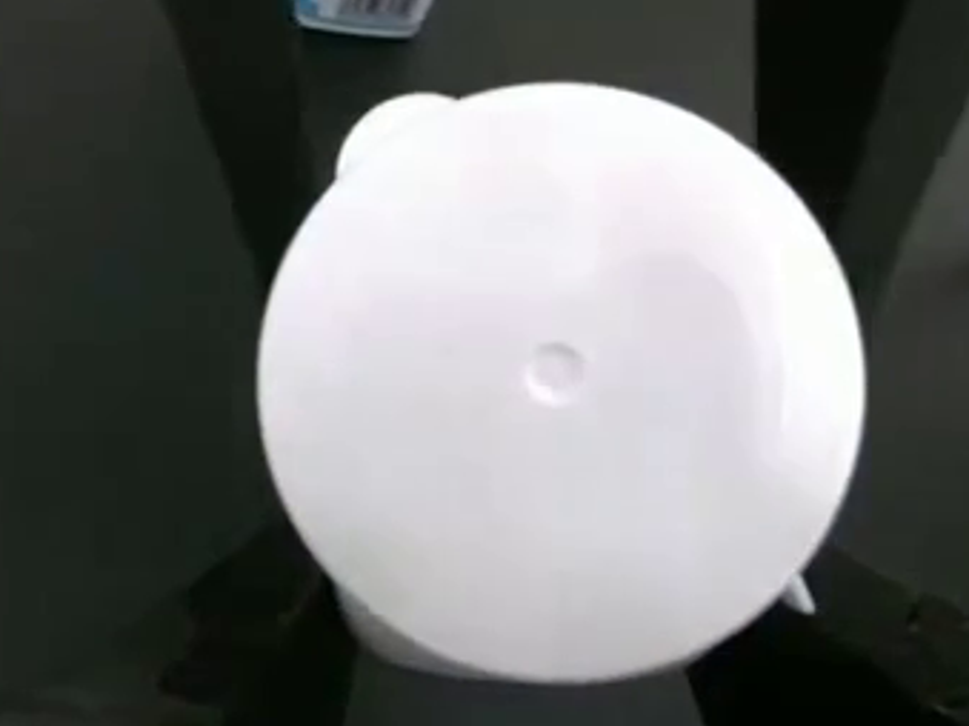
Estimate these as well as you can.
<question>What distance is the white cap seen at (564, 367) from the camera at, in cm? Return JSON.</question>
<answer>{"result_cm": 6.8}</answer>
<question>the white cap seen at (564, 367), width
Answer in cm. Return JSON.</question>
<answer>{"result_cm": 4.5}</answer>
